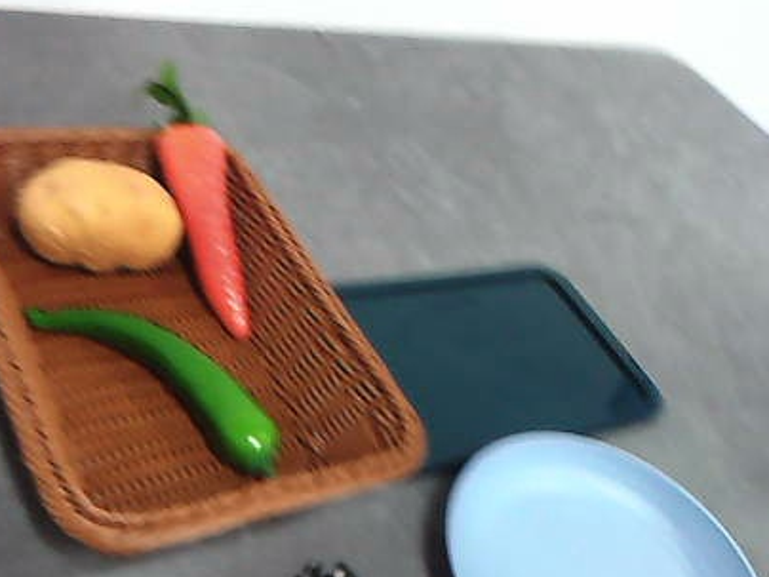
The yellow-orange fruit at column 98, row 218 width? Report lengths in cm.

6.2 cm

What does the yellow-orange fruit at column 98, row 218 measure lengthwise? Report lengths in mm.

92 mm

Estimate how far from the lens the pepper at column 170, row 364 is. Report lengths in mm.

460 mm

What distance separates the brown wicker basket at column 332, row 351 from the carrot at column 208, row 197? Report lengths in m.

0.126 m

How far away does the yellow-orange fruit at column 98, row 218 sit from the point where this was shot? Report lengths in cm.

48.0 cm

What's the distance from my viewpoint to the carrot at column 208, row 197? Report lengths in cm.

51.8 cm

